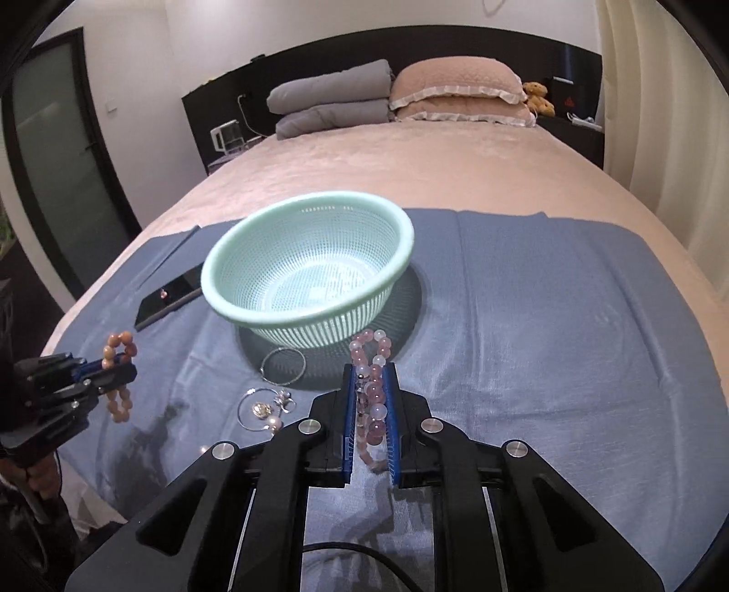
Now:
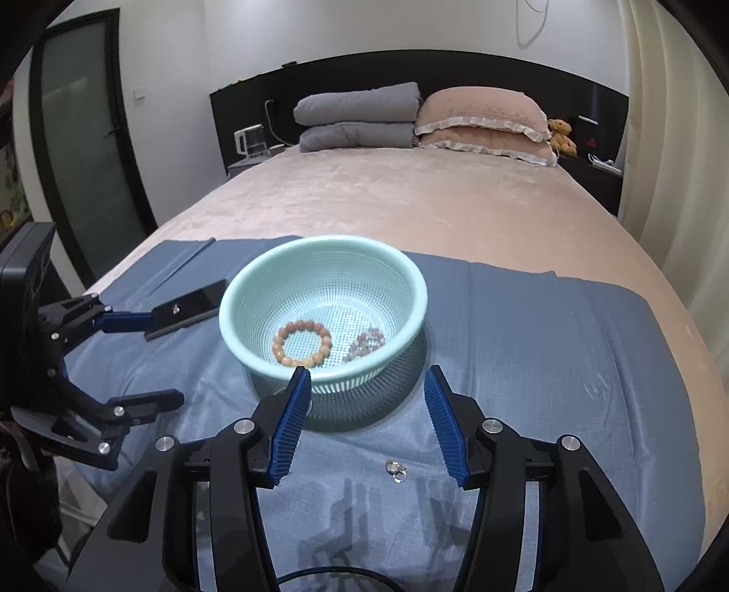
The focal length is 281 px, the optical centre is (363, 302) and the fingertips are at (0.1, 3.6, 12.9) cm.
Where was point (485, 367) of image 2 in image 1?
[486, 304]
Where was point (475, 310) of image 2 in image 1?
[468, 252]
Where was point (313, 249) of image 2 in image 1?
[295, 209]
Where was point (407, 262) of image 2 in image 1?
[389, 205]
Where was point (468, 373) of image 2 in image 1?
[468, 310]
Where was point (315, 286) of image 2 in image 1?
[302, 248]
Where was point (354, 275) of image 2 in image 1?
[339, 232]
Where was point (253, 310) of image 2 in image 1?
[238, 275]
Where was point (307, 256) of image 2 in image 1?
[289, 216]
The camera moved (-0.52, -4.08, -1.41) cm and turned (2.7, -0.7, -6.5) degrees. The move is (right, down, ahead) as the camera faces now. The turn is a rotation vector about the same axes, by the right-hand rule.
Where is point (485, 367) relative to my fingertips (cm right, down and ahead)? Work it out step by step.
Match in image 1: (486, 304)
Lens distortion: too large to triangulate
Depth by eye ≈ 27.0 cm
Right of the camera ≈ 12.8 cm
Down from the camera ≈ 6.9 cm
From the fingertips = (right, down, depth) - fingertips = (12.8, 6.9, 27.0) - (0.1, 3.6, 12.9) = (12.7, 3.3, 14.1) cm
Is that point where the fingertips would close? no
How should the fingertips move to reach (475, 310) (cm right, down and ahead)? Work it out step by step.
Match in image 1: (468, 252)
Lens distortion: too large to triangulate
Depth by eye ≈ 33.4 cm
Right of the camera ≈ 14.1 cm
Down from the camera ≈ 1.0 cm
From the fingertips = (right, down, depth) - fingertips = (14.1, 1.0, 33.4) - (0.1, 3.6, 12.9) = (14.0, -2.6, 20.5) cm
Is that point where the fingertips would close? no
